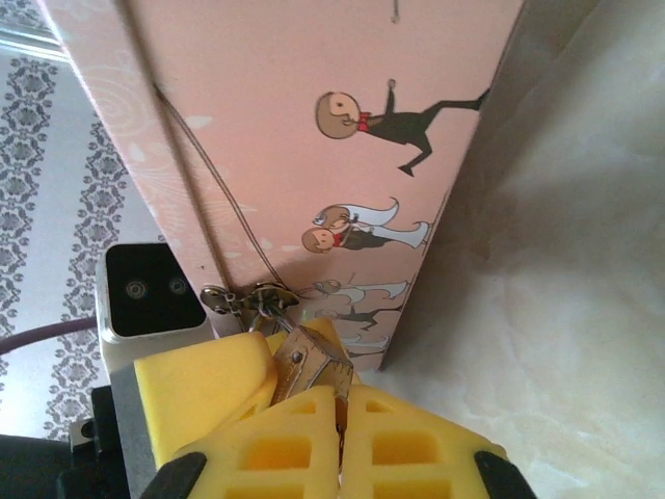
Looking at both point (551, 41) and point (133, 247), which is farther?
point (133, 247)

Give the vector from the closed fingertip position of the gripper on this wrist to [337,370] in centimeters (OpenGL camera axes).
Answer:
(0.1, 0.6, -1.0)

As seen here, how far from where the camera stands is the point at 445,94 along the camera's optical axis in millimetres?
83

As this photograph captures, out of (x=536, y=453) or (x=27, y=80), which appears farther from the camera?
(x=27, y=80)

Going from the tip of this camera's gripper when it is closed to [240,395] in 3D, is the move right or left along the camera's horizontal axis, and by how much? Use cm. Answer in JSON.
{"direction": "left", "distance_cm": 2.3}

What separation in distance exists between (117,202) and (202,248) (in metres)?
0.69

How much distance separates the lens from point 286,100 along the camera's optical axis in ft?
0.28

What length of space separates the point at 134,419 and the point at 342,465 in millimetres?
79

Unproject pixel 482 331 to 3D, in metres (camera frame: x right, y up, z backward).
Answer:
(0.059, -0.030, -0.159)

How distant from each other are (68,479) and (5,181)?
28.90 inches

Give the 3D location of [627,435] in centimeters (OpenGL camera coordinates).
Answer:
(7.1, -4.4, -9.8)

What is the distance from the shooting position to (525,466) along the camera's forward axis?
12.8 cm

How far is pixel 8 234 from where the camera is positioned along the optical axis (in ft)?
2.20

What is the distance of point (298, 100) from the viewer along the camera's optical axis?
86 millimetres

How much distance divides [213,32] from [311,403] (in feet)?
0.24

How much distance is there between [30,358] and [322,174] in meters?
0.78

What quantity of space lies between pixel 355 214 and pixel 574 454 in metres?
0.09

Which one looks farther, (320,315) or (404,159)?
(320,315)

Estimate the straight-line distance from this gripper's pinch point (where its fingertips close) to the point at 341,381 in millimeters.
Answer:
10

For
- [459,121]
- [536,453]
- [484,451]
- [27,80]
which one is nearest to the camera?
[484,451]

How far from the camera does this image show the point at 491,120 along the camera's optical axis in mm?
171

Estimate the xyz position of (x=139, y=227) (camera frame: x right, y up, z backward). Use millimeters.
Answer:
(-343, 48, -723)

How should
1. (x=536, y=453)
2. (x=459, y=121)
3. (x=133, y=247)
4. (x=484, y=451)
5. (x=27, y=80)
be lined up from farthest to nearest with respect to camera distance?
(x=27, y=80) → (x=133, y=247) → (x=536, y=453) → (x=459, y=121) → (x=484, y=451)

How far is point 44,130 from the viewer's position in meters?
0.69

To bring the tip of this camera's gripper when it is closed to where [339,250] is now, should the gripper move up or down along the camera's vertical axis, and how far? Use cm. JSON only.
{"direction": "up", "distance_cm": 3.7}

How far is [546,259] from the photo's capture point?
0.13 meters

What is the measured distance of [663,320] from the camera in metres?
0.09
